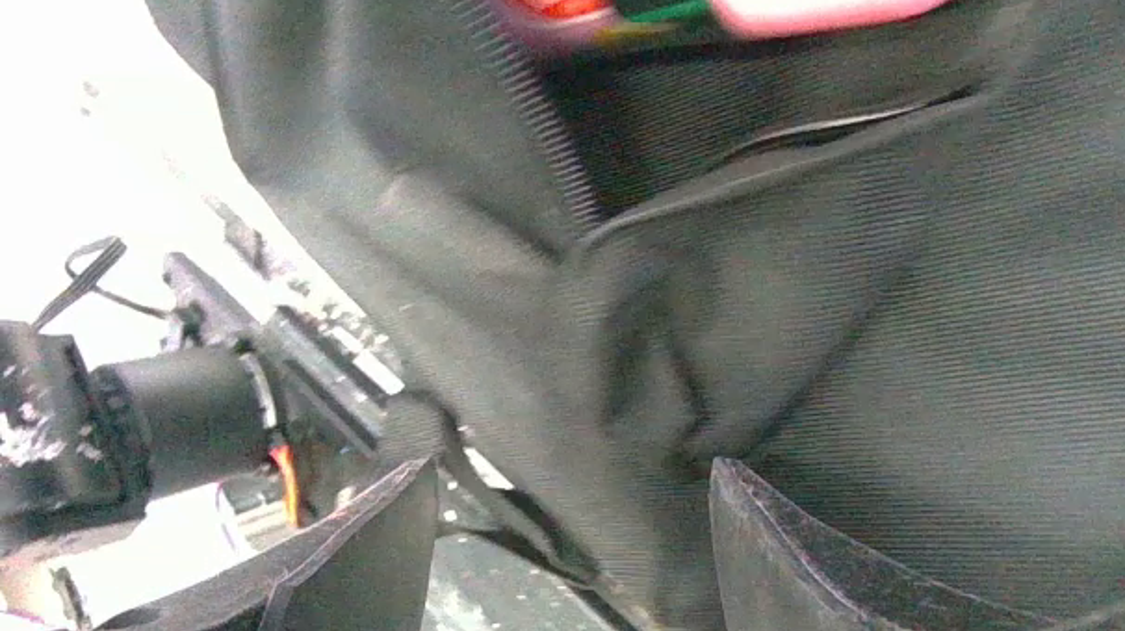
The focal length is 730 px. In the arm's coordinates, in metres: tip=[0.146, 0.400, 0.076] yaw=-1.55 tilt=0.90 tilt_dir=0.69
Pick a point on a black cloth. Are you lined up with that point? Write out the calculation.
Black cloth: pixel (966, 359)
Going straight down, the gripper lands at: (632, 454)
Offset right in the image ≈ 0.066 m
Offset up in the image ≈ 0.026 m
Image right, in the arm's axes = (cos(yaw), sin(yaw)) = (cos(-1.55), sin(-1.55)) = (0.021, -1.000)
Image up, in the arm's axes = (-sin(yaw), cos(yaw)) = (1.000, 0.021)
Move = offset right · image right + offset up · image up = 0.066 · (0.021, -1.000) + 0.026 · (1.000, 0.021) = (0.027, -0.065) m
Target = tip + move = (0.146, 0.400) + (0.027, -0.065) = (0.173, 0.335) m
Distance to move = √(0.027² + (-0.065)²) = 0.070 m
Lined up (within 0.02 m)? 0.070 ≥ 0.02, so no
